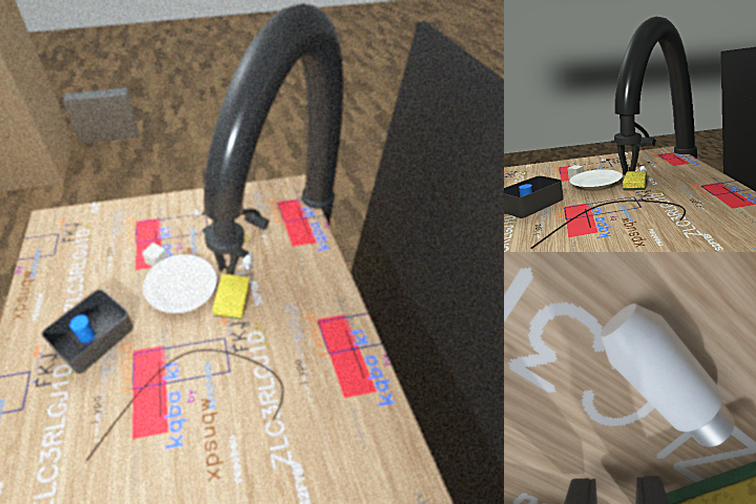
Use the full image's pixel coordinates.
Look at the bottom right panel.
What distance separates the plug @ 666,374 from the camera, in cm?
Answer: 7.3 centimeters from the camera.
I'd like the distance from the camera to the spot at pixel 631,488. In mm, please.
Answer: I'd say 126 millimeters.
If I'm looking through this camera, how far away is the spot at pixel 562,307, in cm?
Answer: 8.2 centimeters from the camera.
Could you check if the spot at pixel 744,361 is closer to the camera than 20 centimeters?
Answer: Yes
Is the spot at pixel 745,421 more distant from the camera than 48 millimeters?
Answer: Yes
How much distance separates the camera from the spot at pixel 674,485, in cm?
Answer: Depth: 12.6 centimeters.
